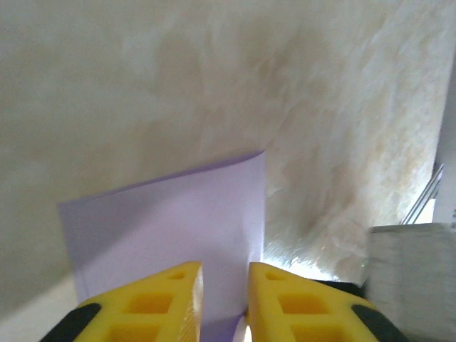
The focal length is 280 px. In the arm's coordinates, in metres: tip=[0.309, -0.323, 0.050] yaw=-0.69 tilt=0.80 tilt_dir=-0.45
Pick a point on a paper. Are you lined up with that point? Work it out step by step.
Paper: pixel (171, 220)
Where the gripper would land, going straight down: (165, 238)
Offset right in the image: about 0.003 m
Offset up in the image: about 0.007 m
Image right, in the arm's axes = (cos(yaw), sin(yaw)) = (cos(-0.69), sin(-0.69)) = (0.771, -0.637)
Image up, in the arm's axes = (-sin(yaw), cos(yaw)) = (0.637, 0.771)
Move = offset right * image right + offset up * image up = 0.003 * (0.771, -0.637) + 0.007 * (0.637, 0.771) = (0.007, 0.003) m
Goal = tip + move = (0.309, -0.323) + (0.007, 0.003) = (0.316, -0.320) m
Length of the move = sqrt(0.007^2 + 0.003^2) = 0.008 m
Lined up (within 0.02 m)? 0.008 < 0.02, so yes
